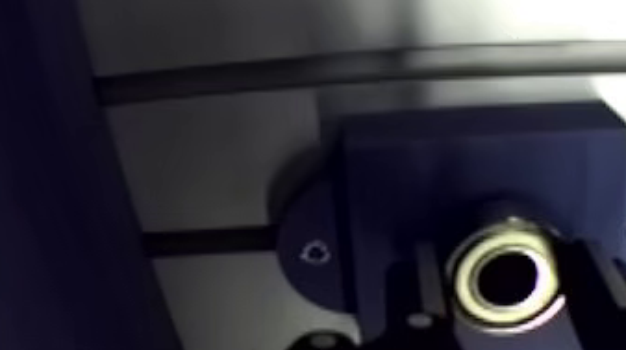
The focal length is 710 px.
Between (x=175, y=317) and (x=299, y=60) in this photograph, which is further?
(x=175, y=317)

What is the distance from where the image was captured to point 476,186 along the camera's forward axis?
17.6 centimetres

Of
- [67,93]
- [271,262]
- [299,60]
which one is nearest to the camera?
[67,93]

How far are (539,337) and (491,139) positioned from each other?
6.0 cm

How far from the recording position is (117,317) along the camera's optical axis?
22.2cm

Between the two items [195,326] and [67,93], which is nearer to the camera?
[67,93]

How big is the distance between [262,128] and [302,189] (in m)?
0.021

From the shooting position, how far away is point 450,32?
186 mm

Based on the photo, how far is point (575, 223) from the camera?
0.178 metres

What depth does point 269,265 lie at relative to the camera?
21.8 cm

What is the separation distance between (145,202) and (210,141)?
0.095 ft

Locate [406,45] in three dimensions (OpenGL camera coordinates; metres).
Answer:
(0.025, 0.035, -0.188)

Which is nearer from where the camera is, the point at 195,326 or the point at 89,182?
the point at 89,182

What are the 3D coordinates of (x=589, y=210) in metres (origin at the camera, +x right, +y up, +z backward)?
(0.072, -0.009, -0.176)

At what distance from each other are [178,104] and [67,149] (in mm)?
35

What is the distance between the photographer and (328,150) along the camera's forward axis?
0.201 m

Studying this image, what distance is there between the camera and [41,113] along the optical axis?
0.195 metres

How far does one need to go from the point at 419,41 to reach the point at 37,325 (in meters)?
0.154

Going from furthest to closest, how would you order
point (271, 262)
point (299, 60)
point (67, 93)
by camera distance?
point (271, 262) > point (299, 60) > point (67, 93)

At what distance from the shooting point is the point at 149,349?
0.686 feet

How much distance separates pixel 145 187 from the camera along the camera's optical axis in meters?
0.210

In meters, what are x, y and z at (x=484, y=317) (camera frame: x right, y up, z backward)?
(0.043, -0.036, -0.174)

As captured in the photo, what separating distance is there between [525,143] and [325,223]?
61mm
